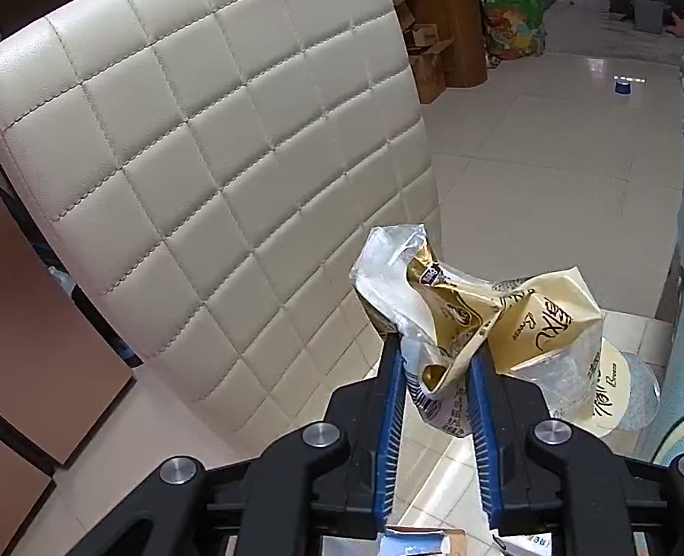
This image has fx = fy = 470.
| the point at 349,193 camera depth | 46.0 cm |
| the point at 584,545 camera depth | 4.9 cm |
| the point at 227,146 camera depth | 35.0 cm |
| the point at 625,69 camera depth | 188.6 cm |
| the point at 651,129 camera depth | 148.3 cm |
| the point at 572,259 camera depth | 118.5 cm |
